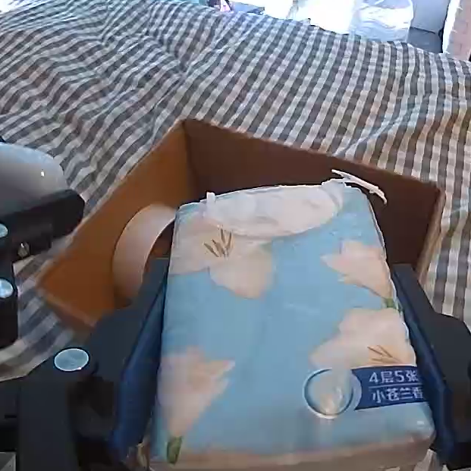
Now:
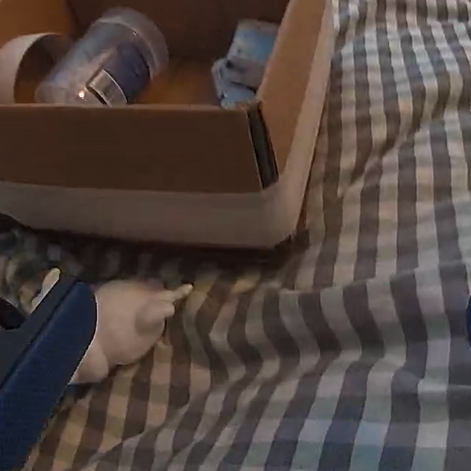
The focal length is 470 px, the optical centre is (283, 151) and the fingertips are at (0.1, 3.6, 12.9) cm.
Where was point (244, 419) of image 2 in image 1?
out of view
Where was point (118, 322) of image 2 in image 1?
out of view
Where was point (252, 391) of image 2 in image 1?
out of view
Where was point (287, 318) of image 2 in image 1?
out of view
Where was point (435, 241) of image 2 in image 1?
out of view
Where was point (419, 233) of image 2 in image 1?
out of view
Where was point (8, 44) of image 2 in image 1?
[139, 220]
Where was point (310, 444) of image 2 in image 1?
out of view
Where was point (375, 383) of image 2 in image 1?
out of view
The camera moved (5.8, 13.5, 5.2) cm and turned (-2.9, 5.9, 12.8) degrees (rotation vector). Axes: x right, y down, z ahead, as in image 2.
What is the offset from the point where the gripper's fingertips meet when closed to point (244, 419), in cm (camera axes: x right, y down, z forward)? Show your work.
In image 1: out of view, so can't triangulate
Estimated depth ~ 14.9 cm
Right of the camera ~ -1.4 cm
Down from the camera ~ 9.7 cm
From the fingertips = (right, down, depth) - fingertips = (-1.4, 9.7, 14.9) - (0.1, 3.6, 12.9) = (-1.5, 6.1, 2.0) cm
Is that point where the fingertips would close? no
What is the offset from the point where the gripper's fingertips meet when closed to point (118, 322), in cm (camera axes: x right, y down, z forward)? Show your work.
In image 1: out of view, so can't triangulate
Estimated depth ~ 18.5 cm
Right of the camera ~ -7.1 cm
Down from the camera ~ 7.4 cm
From the fingertips = (right, down, depth) - fingertips = (-7.1, 7.4, 18.5) - (0.1, 3.6, 12.9) = (-7.2, 3.8, 5.6) cm
Is that point where the fingertips would close? no
